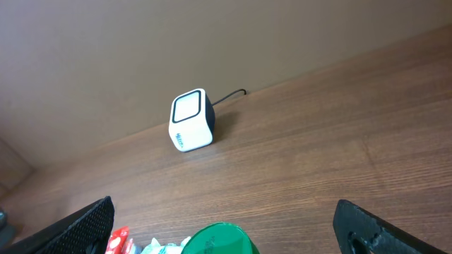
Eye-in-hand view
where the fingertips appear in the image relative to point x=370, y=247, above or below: above
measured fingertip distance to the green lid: 11.0 cm
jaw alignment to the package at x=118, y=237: left: 14.2 cm / down: 19.1 cm
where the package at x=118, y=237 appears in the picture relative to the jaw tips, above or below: below
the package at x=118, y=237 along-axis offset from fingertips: 14.2 cm
